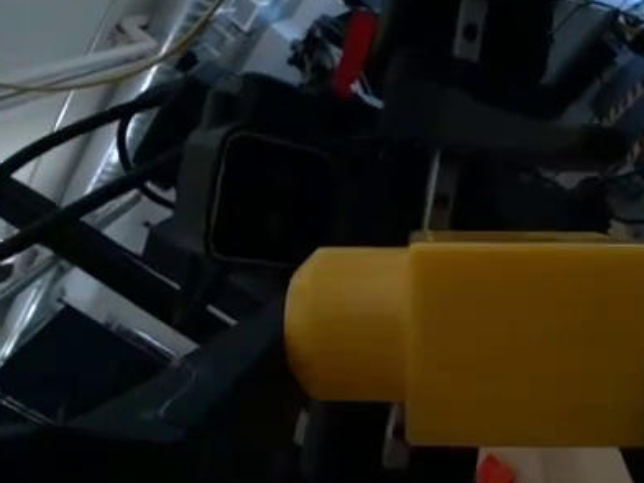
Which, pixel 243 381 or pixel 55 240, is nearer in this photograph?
pixel 243 381

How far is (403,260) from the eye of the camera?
3.52 inches

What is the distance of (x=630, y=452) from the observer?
0.083 meters

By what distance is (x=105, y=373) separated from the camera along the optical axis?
2.689 meters

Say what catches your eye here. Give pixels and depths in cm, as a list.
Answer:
- yellow block (480, 335): 8.0 cm

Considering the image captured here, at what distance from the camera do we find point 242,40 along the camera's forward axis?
4.756 meters

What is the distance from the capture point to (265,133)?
17.7cm

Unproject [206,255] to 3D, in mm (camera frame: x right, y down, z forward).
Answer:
(-35, 4, 173)

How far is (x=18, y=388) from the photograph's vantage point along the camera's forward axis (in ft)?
8.596

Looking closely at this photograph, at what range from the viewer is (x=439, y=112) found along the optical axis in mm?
150

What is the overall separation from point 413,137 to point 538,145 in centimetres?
4.4

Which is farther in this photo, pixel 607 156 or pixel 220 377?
pixel 607 156

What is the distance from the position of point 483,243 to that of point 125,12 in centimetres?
497.0

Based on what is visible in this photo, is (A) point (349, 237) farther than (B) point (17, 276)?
No

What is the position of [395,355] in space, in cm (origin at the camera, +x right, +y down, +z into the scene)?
(1.2, 1.8, 8.5)

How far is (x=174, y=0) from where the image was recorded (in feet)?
14.855

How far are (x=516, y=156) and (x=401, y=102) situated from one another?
0.146ft

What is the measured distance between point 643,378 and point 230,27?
5106mm
